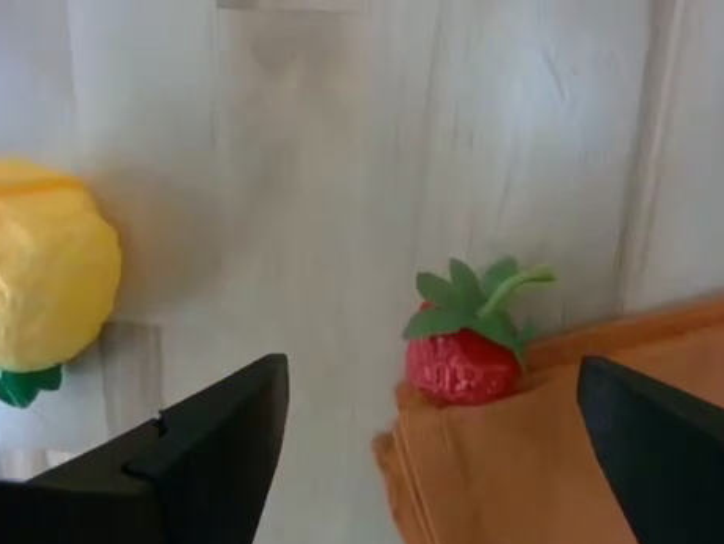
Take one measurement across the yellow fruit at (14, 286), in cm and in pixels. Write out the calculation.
Real span ≈ 5.8 cm
Endpoints: (14, 158), (14, 371)
Span in pixels = 371 - 158 = 213 px
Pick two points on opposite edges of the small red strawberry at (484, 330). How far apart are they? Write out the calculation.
Real span ≈ 3.2 cm
Endpoints: (416, 314), (526, 341)
Span in pixels = √((526 - 416)² + (341 - 314)²) = 113 px
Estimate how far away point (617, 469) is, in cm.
9.1
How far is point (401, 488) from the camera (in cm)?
16.6
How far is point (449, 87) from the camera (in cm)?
14.2
